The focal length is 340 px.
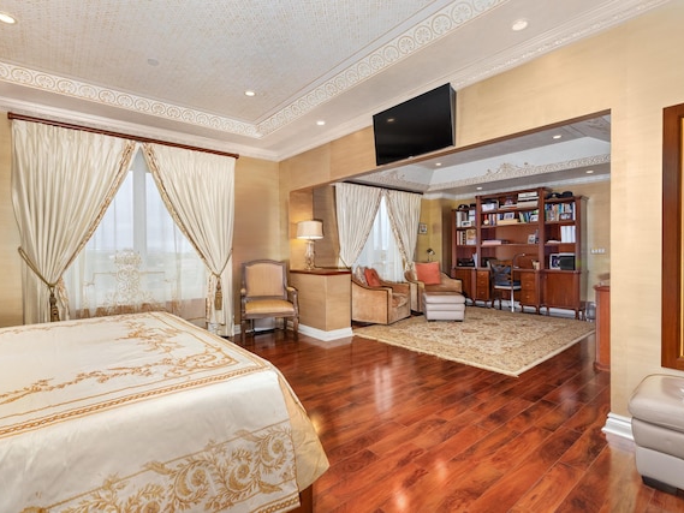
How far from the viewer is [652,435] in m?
1.83

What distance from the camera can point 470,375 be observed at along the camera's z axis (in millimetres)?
3418

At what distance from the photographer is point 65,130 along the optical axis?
360 centimetres

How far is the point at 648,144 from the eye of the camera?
2214 mm

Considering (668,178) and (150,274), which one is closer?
(668,178)

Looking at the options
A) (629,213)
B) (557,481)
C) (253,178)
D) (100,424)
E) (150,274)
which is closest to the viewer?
(100,424)

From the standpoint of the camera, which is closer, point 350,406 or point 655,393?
point 655,393

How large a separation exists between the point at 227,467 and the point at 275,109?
383 centimetres

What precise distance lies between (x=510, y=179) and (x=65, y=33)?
263 inches

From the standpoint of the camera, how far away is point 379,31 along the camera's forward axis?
2.73 metres

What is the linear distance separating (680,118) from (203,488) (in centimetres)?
316

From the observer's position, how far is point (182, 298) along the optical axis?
175 inches

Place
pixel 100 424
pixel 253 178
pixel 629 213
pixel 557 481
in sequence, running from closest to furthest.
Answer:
pixel 100 424 → pixel 557 481 → pixel 629 213 → pixel 253 178

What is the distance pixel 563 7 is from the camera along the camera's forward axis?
7.49 ft

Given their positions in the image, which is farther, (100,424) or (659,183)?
(659,183)

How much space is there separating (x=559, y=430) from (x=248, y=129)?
4.56 m

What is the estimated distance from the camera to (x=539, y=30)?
251 centimetres

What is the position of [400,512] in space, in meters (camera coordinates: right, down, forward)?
(0.28, 1.23, 1.65)

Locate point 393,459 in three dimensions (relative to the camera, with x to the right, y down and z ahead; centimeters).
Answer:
(31, 122, 206)

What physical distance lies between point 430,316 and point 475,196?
12.0 ft

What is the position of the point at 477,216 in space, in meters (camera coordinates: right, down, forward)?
(2.95, -0.87, 7.55)

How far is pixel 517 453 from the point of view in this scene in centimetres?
214

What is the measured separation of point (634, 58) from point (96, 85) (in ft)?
15.0
